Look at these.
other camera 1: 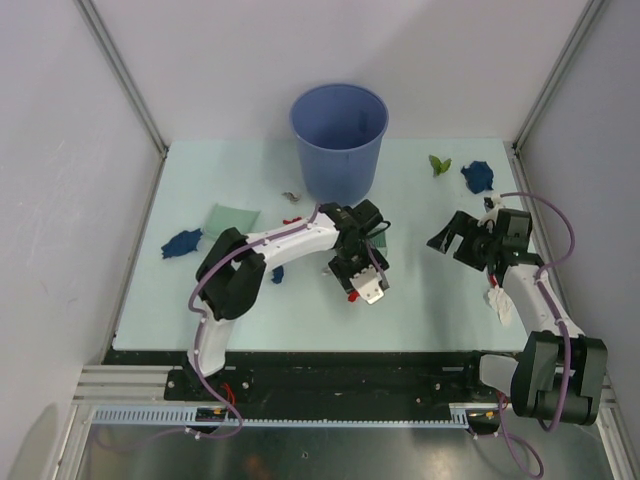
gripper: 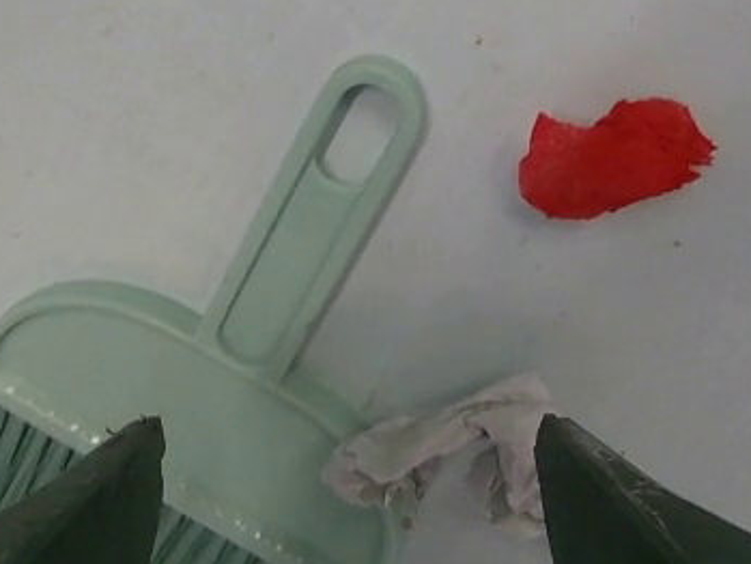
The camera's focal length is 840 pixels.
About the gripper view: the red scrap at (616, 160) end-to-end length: 3.8 cm
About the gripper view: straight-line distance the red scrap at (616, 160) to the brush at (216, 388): 13.3 cm
